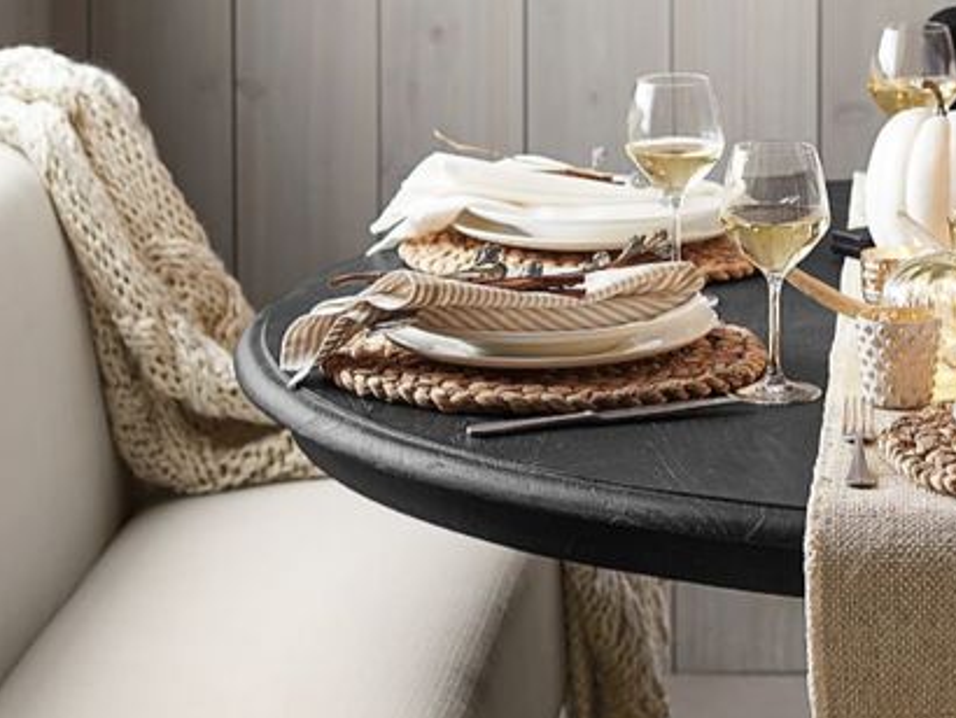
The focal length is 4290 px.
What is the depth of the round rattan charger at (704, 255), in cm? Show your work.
Opposite edges: (396, 253), (748, 260)
Physical size ≈ 33.1 cm
Apparent size = √((748 - 396)² + (260 - 253)²) = 352 px
Depth = focal length · physical size / apparent size = 4290 · 33.1 / 352 = 403.4 cm
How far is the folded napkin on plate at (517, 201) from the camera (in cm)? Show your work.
Opposite edges: (375, 220), (664, 217)
Physical size ≈ 27.6 cm
Apparent size = √((664 - 375)² + (220 - 217)²) = 289 px
Depth = focal length · physical size / apparent size = 4290 · 27.6 / 289 = 409.7 cm
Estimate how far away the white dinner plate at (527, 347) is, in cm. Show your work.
Opposite edges: (385, 341), (715, 309)
Physical size ≈ 27.6 cm
Apparent size = √((715 - 385)² + (341 - 309)²) = 332 px
Depth = focal length · physical size / apparent size = 4290 · 27.6 / 332 = 356.6 cm
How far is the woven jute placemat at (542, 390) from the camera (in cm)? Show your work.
Opposite edges: (323, 379), (763, 368)
Physical size ≈ 36.6 cm
Apparent size = √((763 - 323)² + (379 - 368)²) = 440 px
Depth = focal length · physical size / apparent size = 4290 · 36.6 / 440 = 356.9 cm
